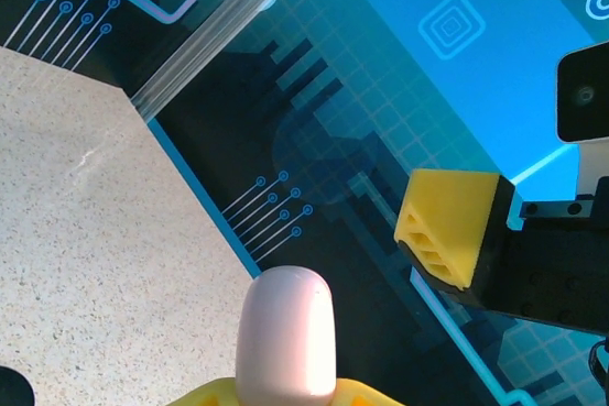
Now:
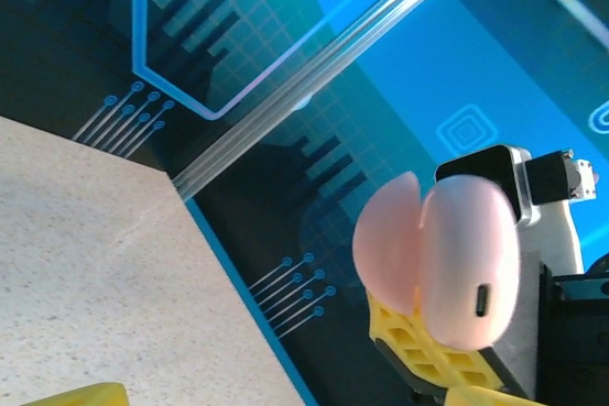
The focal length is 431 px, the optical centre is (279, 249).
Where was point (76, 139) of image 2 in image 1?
[7, 44]
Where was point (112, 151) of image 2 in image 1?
[54, 61]
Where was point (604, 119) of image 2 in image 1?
[601, 3]
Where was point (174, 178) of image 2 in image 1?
[132, 96]
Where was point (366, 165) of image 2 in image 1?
[341, 70]
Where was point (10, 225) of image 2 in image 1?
out of view
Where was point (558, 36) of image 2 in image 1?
out of view
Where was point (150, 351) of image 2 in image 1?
[113, 275]
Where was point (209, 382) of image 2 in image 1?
[182, 306]
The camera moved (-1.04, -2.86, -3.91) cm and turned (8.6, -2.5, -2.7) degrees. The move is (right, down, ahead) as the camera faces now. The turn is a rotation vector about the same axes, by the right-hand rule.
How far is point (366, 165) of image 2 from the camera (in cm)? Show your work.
Same point in image 1: (341, 70)
Lens distortion: small
Without the rotation = (341, 70) rotated by (-8.6, 2.5, 2.7) degrees = (363, 144)
Shift in y = 144 - 165 = -21 px
Pixels from centre = 144 - 249 = -105 px
Depth = (focal length * move down - pixels from centre * move ahead) / shift = (431 * (-2.86) - (-105) * (-3.91)) / (-21) = (-1232.66 - 410.55) / (-21) = -1643.21 / (-21) = 78.2 cm
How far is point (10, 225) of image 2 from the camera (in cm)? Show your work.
Same point in image 1: out of view, so can't triangulate
Depth by eye: about 43.0 cm
